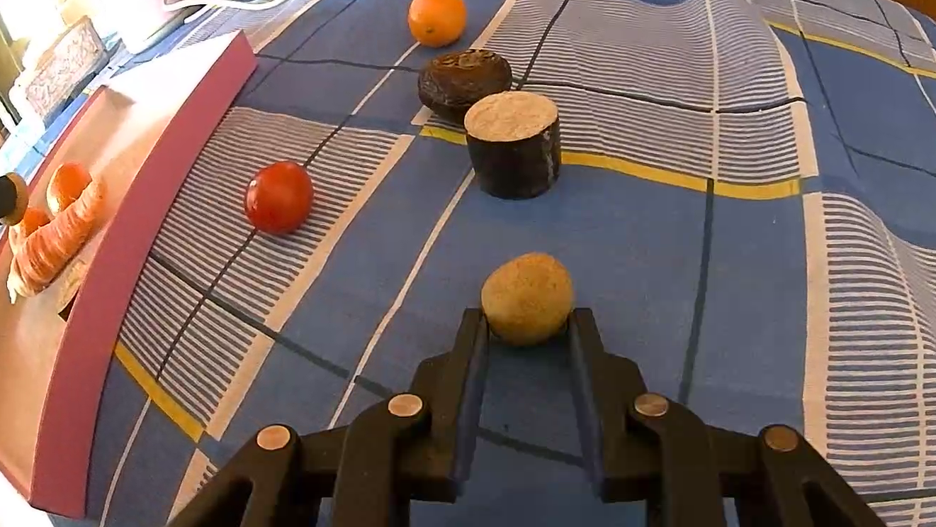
1. Moving your eyes downward from the top of the picture, which do you hit first: the small tan round fruit at (x=527, y=296) or the dark cut cylinder at (x=513, y=152)?
the dark cut cylinder
2. If a vertical line is drawn on the image halfway between the dark cut cylinder at (x=513, y=152) and the red tomato at (x=279, y=195), is the dark cut cylinder at (x=513, y=152) to its right or left?
right
3. To approach the red tomato at (x=279, y=195) from the side facing the dark wrinkled fruit at (x=465, y=81), do I come in from the right or left, in the camera view?
right
4. Were both items moved onto the same ray from the camera without changing their distances, which would be the occluder, the small tan round fruit at (x=527, y=296) or the dark wrinkled fruit at (x=465, y=81)?
the small tan round fruit
5. Moving the dark wrinkled fruit at (x=465, y=81) and the small tan round fruit at (x=527, y=296) only sideways so that one eclipses the other as seen from the camera, which does the eclipsing, the small tan round fruit at (x=527, y=296) or the dark wrinkled fruit at (x=465, y=81)?
the small tan round fruit
